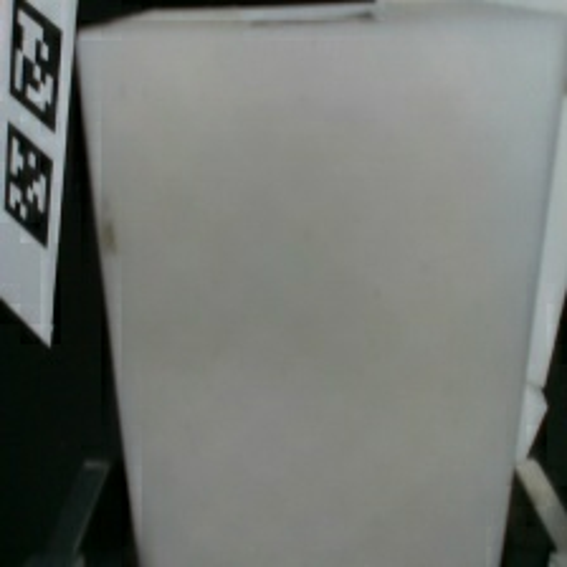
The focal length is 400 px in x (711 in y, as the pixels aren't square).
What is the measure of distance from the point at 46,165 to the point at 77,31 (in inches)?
2.85

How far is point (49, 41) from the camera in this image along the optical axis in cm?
31.0

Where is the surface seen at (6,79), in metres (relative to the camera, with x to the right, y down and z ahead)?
(-0.232, -0.093, 0.330)

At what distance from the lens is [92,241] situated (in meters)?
0.330

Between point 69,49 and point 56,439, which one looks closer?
point 69,49

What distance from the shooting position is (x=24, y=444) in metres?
0.400

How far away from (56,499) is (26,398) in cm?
6.4

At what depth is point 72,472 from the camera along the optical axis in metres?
0.384

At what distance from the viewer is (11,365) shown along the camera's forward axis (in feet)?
1.268

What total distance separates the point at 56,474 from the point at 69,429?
39mm

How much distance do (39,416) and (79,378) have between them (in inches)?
2.49

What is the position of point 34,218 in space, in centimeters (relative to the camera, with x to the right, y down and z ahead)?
(-21.8, -2.9, 34.5)

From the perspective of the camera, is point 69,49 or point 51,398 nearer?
point 69,49

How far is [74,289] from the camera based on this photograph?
345mm

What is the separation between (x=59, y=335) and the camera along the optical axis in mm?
360

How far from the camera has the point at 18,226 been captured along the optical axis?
0.352 m

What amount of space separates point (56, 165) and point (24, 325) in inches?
4.12

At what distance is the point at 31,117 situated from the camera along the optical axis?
328 mm

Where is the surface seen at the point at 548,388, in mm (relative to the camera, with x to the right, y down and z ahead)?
(153, 36, 235)

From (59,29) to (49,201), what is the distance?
81 millimetres
